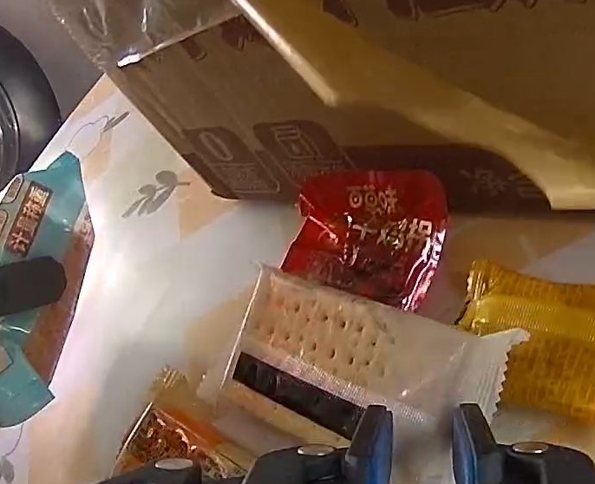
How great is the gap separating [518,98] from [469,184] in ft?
0.160

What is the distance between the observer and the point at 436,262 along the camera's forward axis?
20.2 cm

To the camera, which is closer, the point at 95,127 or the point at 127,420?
the point at 127,420

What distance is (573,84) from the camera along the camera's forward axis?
0.146 meters

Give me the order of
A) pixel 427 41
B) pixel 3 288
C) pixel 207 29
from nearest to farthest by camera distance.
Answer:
pixel 427 41
pixel 207 29
pixel 3 288

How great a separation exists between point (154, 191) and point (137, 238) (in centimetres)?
3.2

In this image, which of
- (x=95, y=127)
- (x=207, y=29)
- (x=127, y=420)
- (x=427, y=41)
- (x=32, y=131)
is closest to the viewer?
(x=427, y=41)

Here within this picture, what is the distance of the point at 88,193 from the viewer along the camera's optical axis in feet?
1.346

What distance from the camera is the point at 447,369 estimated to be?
0.140 metres

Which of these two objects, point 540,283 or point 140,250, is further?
point 140,250

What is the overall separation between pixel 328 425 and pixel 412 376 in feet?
0.084

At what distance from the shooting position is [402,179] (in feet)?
0.693

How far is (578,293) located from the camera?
16.4 cm

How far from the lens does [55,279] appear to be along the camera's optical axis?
0.838 feet

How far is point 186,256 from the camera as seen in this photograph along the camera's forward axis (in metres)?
0.305

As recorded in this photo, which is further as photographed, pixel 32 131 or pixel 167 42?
pixel 32 131

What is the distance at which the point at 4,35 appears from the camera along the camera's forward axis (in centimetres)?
109.8

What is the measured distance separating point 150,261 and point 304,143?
0.129 metres

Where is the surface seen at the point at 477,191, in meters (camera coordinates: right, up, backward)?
(0.059, 0.017, -0.206)

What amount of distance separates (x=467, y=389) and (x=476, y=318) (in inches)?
1.77

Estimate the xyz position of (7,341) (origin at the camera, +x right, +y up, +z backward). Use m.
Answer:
(-0.116, -0.037, -0.236)

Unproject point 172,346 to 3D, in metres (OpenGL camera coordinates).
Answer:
(-0.054, -0.044, -0.272)
